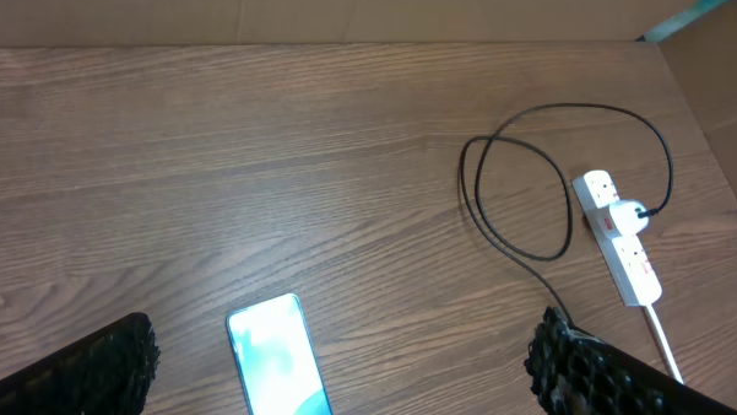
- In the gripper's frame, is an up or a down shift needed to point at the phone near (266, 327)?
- down
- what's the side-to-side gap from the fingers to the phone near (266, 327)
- 86 mm left
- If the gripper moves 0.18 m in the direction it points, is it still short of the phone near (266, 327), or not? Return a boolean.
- true
